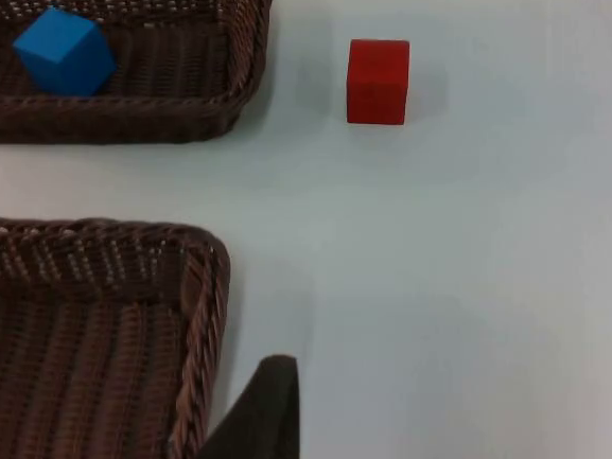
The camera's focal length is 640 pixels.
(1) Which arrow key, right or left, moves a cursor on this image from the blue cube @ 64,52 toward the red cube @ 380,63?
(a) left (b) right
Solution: b
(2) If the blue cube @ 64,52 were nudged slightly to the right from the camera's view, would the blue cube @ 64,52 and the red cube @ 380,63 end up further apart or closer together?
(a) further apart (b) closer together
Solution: b
